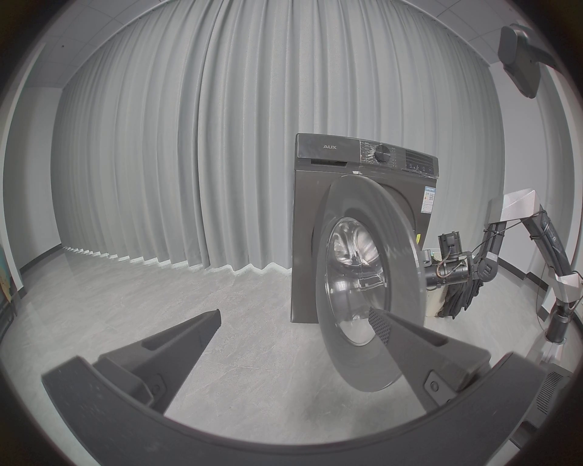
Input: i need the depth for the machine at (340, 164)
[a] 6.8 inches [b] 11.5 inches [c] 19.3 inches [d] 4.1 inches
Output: [c] 19.3 inches
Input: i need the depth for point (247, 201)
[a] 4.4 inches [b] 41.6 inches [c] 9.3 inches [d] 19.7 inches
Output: [b] 41.6 inches
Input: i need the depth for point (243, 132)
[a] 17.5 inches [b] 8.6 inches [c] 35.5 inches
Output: [c] 35.5 inches
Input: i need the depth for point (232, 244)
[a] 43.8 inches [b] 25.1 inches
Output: [a] 43.8 inches
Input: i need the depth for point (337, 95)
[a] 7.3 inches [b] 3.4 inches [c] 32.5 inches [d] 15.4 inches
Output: [c] 32.5 inches
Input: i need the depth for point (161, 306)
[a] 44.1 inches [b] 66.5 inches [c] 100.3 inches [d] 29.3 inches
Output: [d] 29.3 inches
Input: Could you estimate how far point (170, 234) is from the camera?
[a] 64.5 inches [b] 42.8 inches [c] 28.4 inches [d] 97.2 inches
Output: [b] 42.8 inches
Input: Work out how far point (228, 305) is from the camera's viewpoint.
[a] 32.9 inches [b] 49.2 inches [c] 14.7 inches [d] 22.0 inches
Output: [a] 32.9 inches
